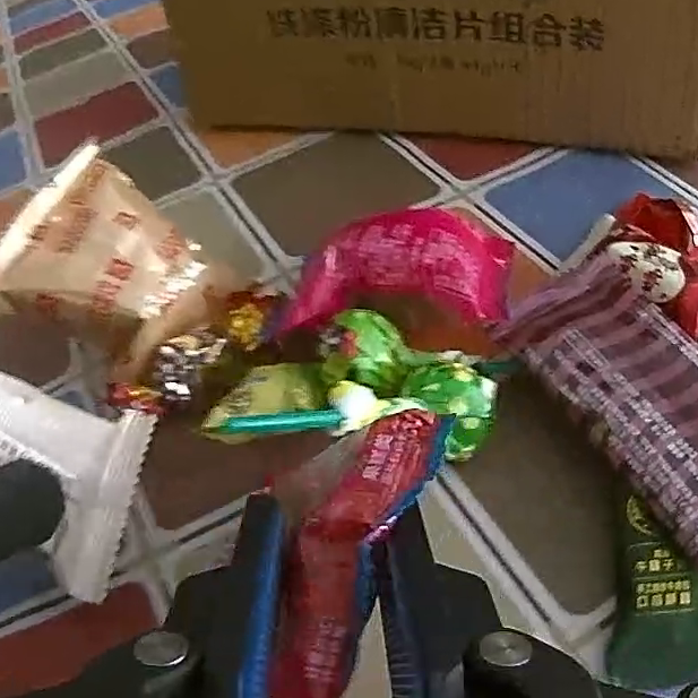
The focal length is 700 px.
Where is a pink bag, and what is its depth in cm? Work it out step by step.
Pixel: (411, 261)
Opposite edges: (303, 270), (511, 266)
Apparent span = sqrt((511 - 303)^2 + (270 - 266)^2) = 208 px
True span ≈ 6.0 cm
Depth = focal length * true span / apparent span = 700 * 6.0 / 208 = 20.2 cm
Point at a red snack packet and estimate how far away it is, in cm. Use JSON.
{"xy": [349, 557], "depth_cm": 10.5}
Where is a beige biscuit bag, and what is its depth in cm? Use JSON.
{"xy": [83, 261], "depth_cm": 19.1}
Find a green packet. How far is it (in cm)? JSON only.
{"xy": [696, 604], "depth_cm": 12.9}
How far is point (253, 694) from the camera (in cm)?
7.3
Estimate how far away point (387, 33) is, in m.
0.252
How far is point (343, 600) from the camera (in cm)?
10.3
